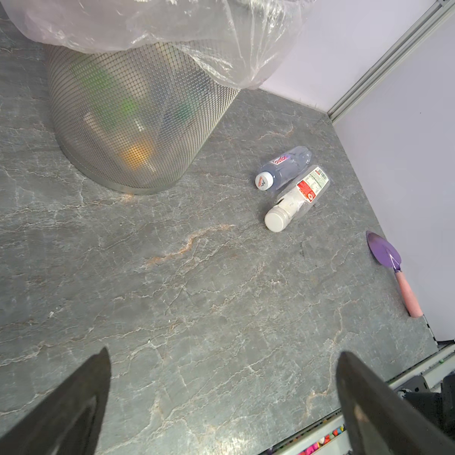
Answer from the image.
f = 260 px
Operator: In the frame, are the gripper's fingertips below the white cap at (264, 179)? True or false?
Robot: true
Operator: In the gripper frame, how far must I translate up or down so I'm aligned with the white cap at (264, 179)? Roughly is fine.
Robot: down 62 millimetres
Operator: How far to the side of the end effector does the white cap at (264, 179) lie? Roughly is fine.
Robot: right 98 millimetres
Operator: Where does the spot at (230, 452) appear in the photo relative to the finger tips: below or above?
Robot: below
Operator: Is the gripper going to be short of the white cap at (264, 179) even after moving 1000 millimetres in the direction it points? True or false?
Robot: false
